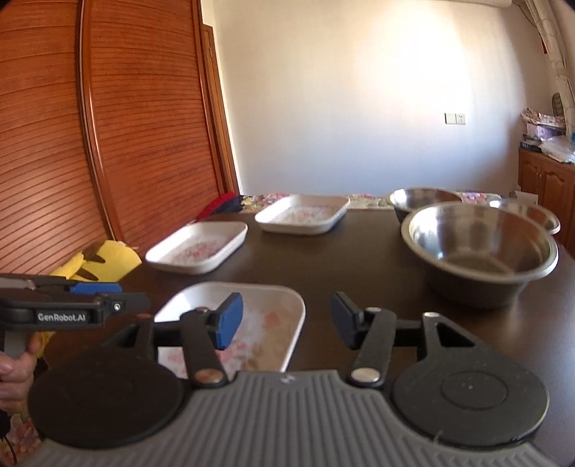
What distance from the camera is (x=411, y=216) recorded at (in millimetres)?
271

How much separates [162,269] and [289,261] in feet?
0.647

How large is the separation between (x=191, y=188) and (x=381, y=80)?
1625 millimetres

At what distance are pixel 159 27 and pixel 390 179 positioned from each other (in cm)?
192.8

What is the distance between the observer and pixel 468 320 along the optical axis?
0.629 feet

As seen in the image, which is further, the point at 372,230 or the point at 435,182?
the point at 435,182

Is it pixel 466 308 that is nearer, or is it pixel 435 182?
pixel 466 308

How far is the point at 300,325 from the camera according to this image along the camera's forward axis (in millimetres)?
219

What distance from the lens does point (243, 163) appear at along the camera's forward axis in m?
2.431

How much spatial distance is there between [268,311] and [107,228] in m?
0.842

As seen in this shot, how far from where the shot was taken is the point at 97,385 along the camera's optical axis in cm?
4.3

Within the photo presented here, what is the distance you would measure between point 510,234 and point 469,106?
2.014m

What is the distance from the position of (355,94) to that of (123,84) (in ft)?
5.520

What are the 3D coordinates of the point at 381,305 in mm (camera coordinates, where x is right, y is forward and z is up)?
(89, 241, -67)

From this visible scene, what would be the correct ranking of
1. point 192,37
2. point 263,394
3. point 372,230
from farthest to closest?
1. point 192,37
2. point 372,230
3. point 263,394

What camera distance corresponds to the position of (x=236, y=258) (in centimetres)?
38.1

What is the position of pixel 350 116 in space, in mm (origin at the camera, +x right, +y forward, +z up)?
(485, 1936, 954)

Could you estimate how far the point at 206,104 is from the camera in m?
1.239

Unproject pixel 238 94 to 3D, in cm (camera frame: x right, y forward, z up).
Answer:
(-47.8, 216.3, 129.7)

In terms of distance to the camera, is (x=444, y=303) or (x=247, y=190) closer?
(x=444, y=303)

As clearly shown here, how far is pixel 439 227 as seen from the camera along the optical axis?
0.925 ft

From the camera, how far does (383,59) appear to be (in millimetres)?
1643

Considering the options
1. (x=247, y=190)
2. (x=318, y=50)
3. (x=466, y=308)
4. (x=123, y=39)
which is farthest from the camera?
(x=247, y=190)
